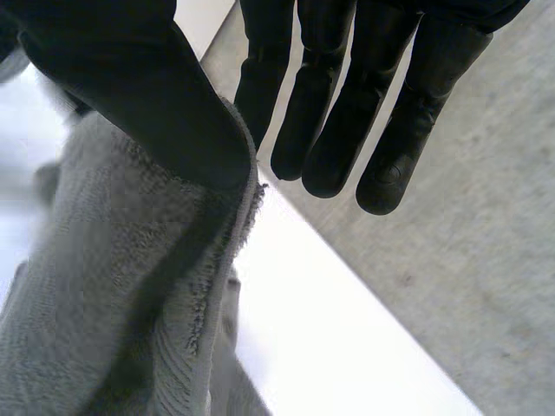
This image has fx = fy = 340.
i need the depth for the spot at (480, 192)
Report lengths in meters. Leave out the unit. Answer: 0.616
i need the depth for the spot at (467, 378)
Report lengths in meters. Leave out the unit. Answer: 0.635
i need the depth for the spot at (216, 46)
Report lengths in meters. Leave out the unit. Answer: 0.939
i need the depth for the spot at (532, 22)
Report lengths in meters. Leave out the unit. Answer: 0.572
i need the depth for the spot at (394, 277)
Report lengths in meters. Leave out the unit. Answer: 0.702
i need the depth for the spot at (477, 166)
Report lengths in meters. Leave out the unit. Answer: 0.618
